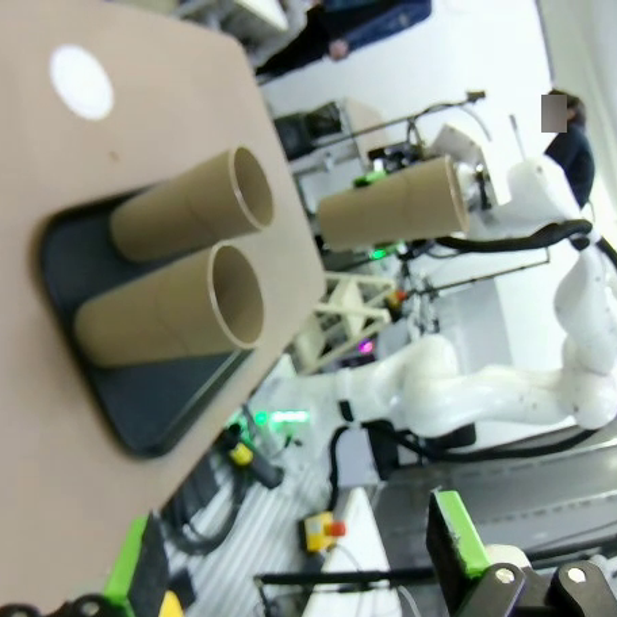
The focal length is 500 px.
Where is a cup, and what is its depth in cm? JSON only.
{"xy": [218, 202], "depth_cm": 42.6}
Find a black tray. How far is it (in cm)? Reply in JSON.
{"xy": [152, 402], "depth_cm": 50.9}
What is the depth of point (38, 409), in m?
0.380
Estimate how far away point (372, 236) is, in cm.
52.3
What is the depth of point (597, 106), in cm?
275.9
